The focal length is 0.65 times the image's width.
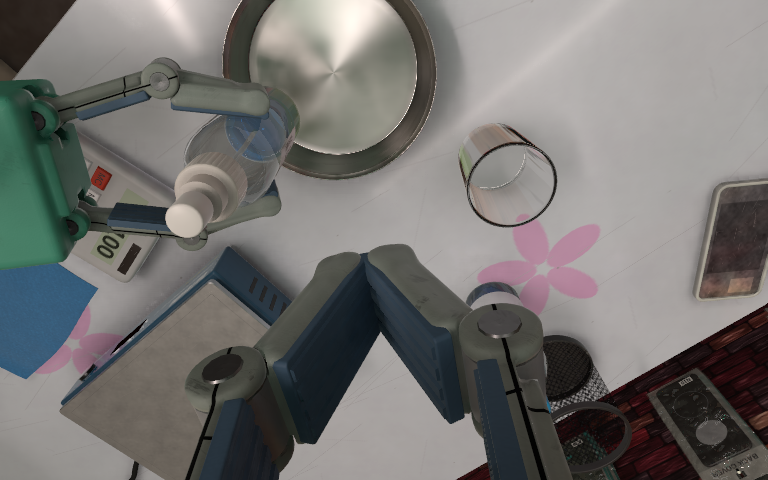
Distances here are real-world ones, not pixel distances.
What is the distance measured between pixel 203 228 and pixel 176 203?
0.041 feet

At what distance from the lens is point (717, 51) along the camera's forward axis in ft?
1.267

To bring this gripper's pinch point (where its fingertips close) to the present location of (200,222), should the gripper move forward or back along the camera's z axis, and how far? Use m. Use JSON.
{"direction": "forward", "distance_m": 0.048}

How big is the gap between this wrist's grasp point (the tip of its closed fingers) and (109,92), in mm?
164

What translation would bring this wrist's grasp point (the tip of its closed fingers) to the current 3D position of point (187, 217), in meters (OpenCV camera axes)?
(-0.065, -0.024, 0.047)

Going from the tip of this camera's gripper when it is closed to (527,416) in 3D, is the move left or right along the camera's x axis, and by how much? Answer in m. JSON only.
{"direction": "right", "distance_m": 0.023}

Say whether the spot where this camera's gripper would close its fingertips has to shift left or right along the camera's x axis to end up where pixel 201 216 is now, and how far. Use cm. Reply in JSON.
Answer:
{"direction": "left", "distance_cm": 6.0}

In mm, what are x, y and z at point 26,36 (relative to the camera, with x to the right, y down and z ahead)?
(-767, -437, 1079)

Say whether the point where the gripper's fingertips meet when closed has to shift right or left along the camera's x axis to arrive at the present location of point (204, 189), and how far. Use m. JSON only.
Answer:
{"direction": "left", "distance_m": 0.064}

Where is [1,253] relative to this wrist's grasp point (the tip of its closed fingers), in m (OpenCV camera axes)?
(-0.158, -0.010, 0.085)

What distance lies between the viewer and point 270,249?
1.507 ft

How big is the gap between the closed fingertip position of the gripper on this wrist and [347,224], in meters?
0.325

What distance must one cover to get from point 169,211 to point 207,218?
0.013 metres

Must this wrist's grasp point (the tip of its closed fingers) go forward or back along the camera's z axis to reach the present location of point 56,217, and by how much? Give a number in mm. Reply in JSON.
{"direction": "forward", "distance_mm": 88}

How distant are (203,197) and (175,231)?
0.051ft

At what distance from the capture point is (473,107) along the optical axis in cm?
40.4

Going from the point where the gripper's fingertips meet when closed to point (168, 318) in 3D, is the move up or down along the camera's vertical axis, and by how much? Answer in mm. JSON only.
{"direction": "down", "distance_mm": 49}

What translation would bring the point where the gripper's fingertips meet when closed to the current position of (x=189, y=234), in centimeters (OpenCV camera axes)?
(-6.5, -1.8, 5.0)

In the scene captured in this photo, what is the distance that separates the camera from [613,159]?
1.391 ft

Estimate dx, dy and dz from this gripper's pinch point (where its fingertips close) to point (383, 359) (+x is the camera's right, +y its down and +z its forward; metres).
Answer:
(0.002, 0.107, 0.392)
